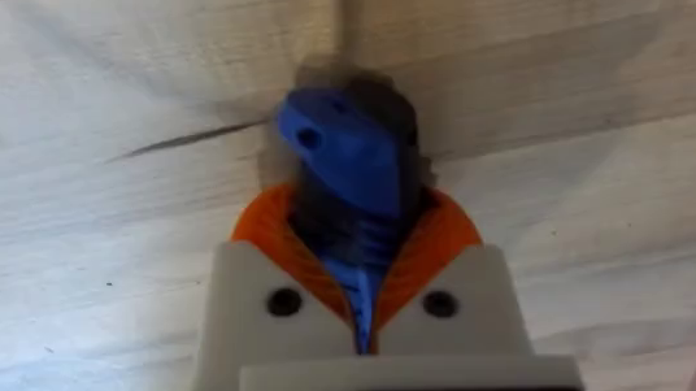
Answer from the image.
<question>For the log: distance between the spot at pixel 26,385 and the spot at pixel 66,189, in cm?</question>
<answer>15.3 centimeters</answer>
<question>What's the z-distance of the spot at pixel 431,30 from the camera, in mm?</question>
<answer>172 millimeters</answer>
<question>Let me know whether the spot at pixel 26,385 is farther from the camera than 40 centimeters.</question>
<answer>no</answer>
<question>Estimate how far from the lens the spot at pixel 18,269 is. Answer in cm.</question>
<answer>22.7 centimeters</answer>
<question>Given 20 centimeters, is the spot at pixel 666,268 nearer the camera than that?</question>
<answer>no</answer>
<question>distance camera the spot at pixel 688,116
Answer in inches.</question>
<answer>7.9 inches</answer>
